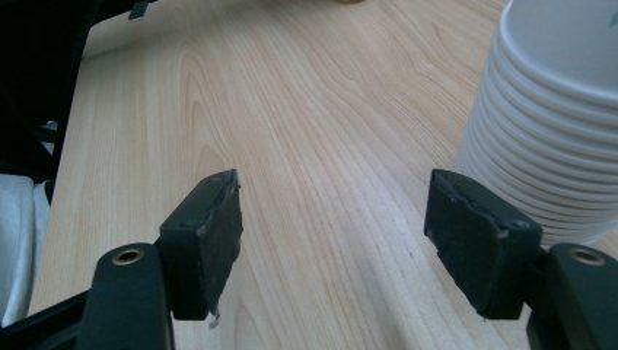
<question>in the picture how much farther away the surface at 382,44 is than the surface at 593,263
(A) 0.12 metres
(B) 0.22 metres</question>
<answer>B</answer>
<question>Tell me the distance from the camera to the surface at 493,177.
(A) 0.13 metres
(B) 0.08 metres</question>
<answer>A</answer>
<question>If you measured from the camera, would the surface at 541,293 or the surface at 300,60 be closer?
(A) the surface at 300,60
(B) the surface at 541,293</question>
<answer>B</answer>
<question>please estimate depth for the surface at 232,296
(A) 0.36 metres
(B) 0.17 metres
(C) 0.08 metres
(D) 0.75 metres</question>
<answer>B</answer>
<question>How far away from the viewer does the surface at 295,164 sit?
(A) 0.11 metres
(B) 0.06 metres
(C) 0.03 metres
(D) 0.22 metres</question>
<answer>D</answer>
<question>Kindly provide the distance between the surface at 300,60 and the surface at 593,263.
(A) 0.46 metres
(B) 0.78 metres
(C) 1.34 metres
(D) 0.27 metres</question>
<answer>D</answer>
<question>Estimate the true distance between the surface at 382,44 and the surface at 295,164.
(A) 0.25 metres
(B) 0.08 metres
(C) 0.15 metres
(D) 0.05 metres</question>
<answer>C</answer>
